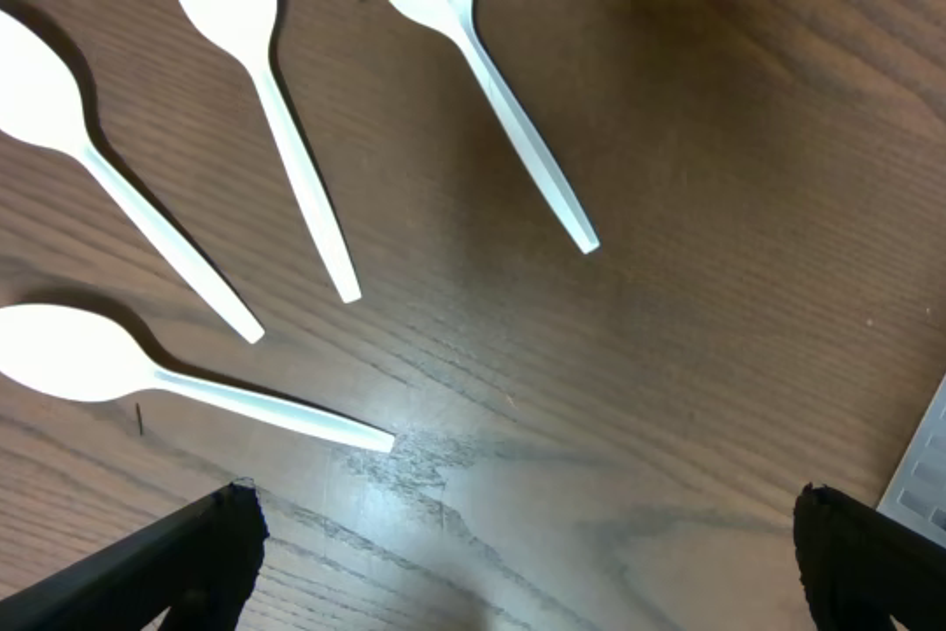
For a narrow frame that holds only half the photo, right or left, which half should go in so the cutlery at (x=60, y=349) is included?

Left.

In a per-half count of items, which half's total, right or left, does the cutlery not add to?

Right.

